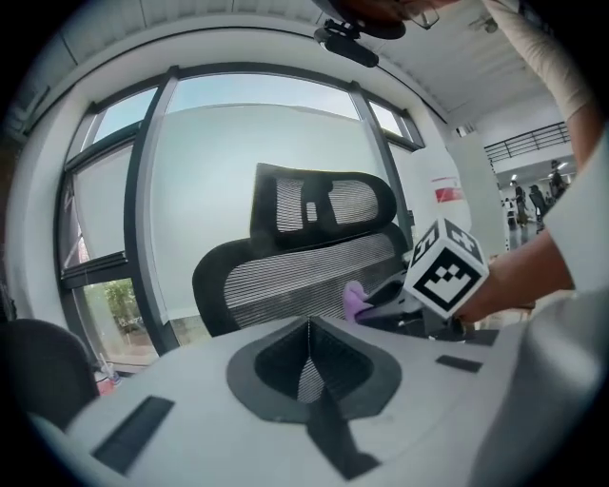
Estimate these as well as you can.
The cloth at (354, 300) has a depth from the camera of 0.237 m.
Looking through the camera, the spot at (355, 118) is about 1.035 m away.
The estimated depth of the spot at (195, 218) from the camera is 0.631 m.
The spot at (362, 259) lies at roughly 0.326 m from the camera.
The spot at (338, 265) is more remote from the camera than the spot at (383, 306) by 0.112 m.
From the lens, the spot at (414, 281) is about 0.126 m away.
Relative to the camera, the spot at (387, 146) sits at a depth of 0.989 m.
